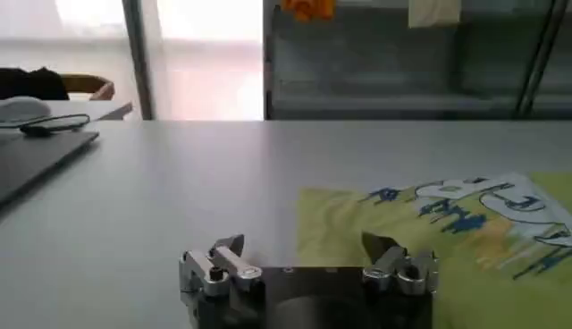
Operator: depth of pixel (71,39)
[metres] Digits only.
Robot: 1.58
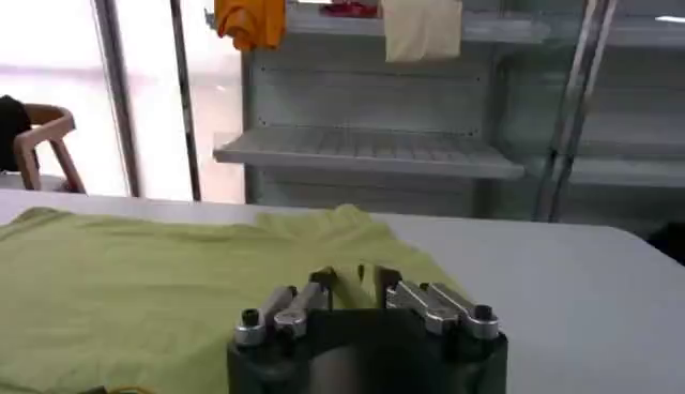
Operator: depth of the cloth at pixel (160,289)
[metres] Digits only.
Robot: 0.32
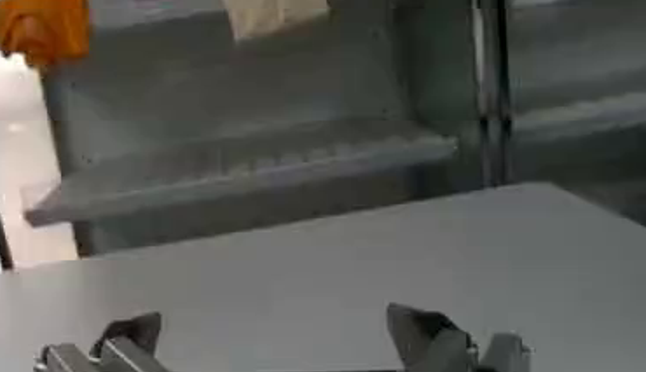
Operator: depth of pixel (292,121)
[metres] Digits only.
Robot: 1.55
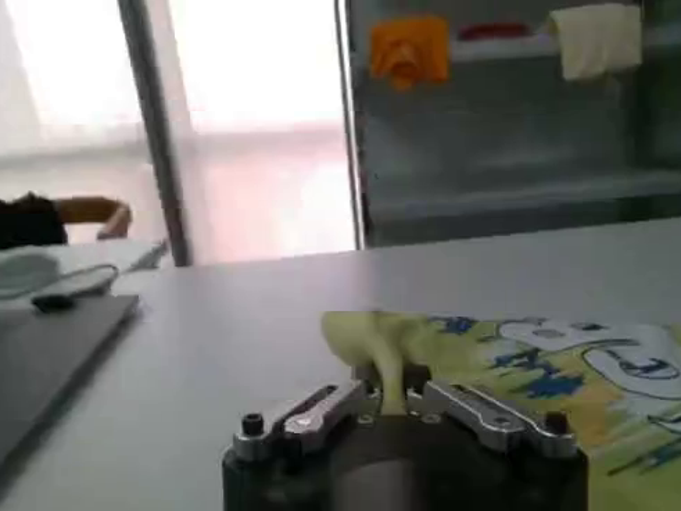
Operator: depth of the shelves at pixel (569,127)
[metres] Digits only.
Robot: 1.46
